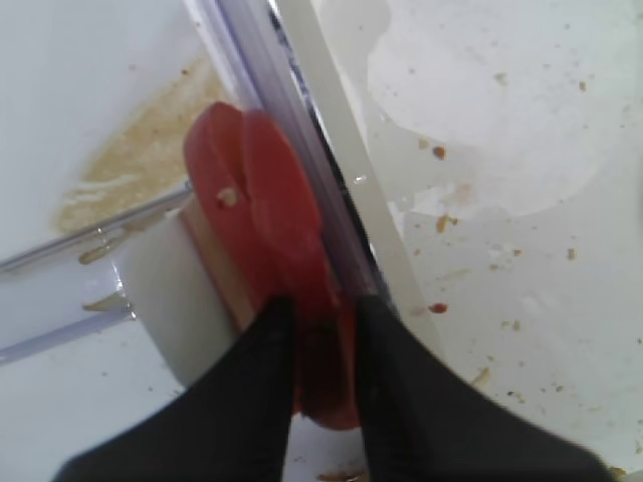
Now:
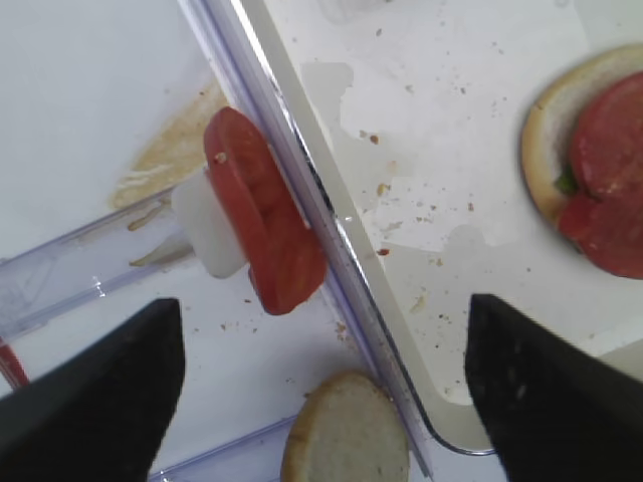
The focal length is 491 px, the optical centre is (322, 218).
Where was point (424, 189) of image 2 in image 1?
[506, 226]
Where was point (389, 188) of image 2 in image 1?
[455, 223]
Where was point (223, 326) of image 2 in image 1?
hidden
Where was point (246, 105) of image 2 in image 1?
[249, 92]
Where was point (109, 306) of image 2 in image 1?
[56, 360]
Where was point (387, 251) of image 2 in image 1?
[444, 307]
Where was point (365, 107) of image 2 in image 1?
[430, 105]
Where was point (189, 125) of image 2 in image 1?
[166, 119]
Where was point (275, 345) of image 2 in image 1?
hidden
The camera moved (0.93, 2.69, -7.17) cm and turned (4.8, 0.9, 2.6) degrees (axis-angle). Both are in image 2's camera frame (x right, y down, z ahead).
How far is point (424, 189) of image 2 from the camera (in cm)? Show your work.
In image 1: (506, 226)
Lens distortion: small
Without the rotation = (506, 226) rotated by (-4.8, -0.9, -2.6) degrees = (499, 259)
Shift in x = 499 − 424 = 75 px
Pixels from centre = 499 − 322 = 177 px
Depth = (focal length × move right − pixels from centre × move ahead) / shift = (491 × 0.93 − 177 × (-7.17)) / 75 = (456.63 − (-1269.09)) / 75 = 1725.72 / 75 = 23.0 cm
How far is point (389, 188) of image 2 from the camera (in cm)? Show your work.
In image 1: (455, 223)
Lens distortion: small
Without the rotation = (455, 223) rotated by (-4.8, -0.9, -2.6) degrees = (448, 258)
Shift in y = 258 − 188 = 70 px
Pixels from centre = 258 − 218 = 40 px
Depth = (focal length × move down − pixels from centre × move ahead) / shift = (491 × 2.69 − 40 × (-7.17)) / 70 = (1320.79 − (-286.8)) / 70 = 1607.59 / 70 = 23.0 cm
